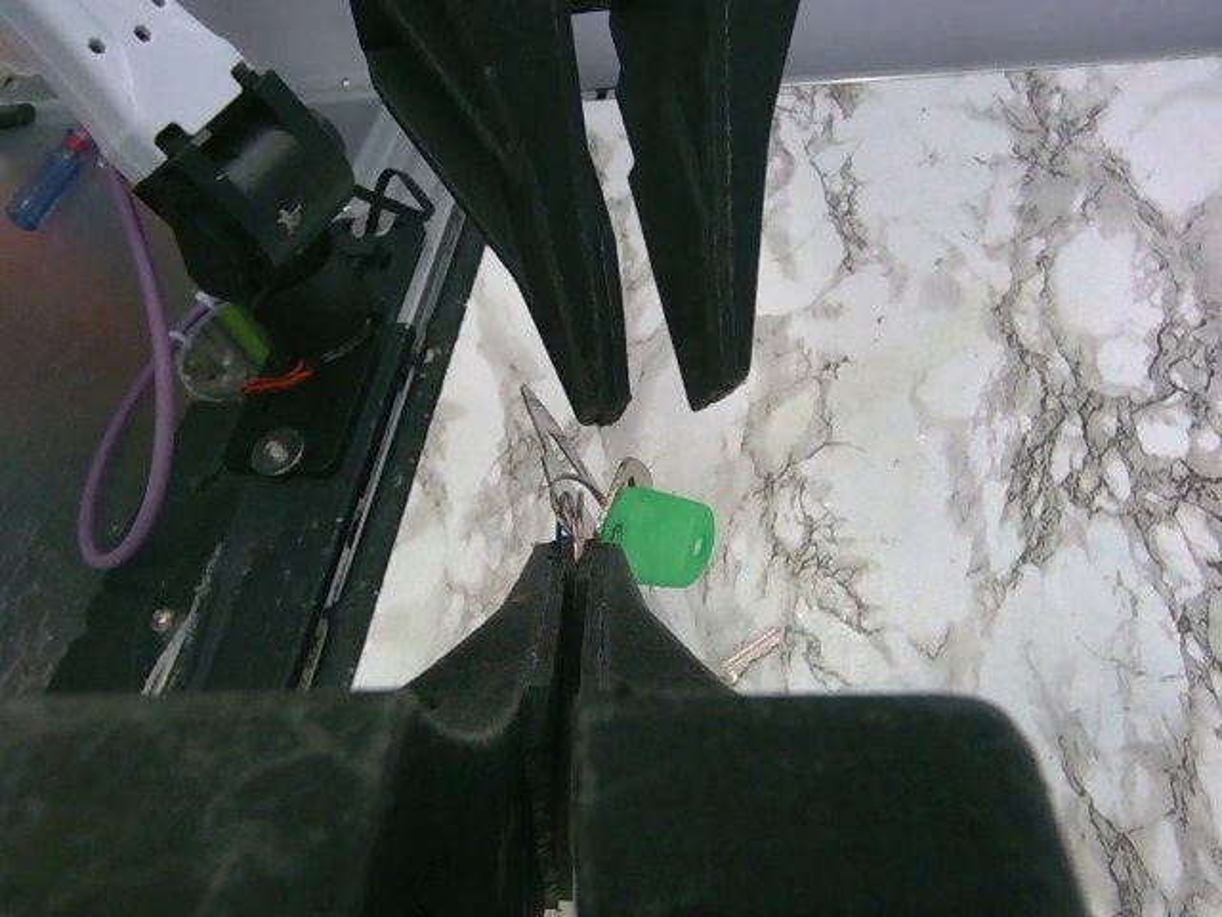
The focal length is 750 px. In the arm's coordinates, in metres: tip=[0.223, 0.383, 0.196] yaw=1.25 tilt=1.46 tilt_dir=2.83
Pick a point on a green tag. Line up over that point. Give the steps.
Green tag: pixel (663, 533)
Where the gripper would land: (659, 761)
Error right in the picture ~ 0.015 m
Error up in the picture ~ 0.013 m
Picture right, in the arm's axes = (cos(yaw), sin(yaw)) = (cos(1.25), sin(1.25)) = (0.315, 0.949)
Picture up, in the arm's axes = (-sin(yaw), cos(yaw)) = (-0.949, 0.315)
Move = error right * picture right + error up * picture up = 0.015 * (0.315, 0.949) + 0.013 * (-0.949, 0.315) = (-0.008, 0.018) m
Target = tip + move = (0.223, 0.383) + (-0.008, 0.018) = (0.215, 0.401) m
Distance to move = sqrt((-0.008)**2 + 0.018**2) = 0.01970 m
Lined up already (within 0.02 m)? 0.01970 < 0.02, so yes
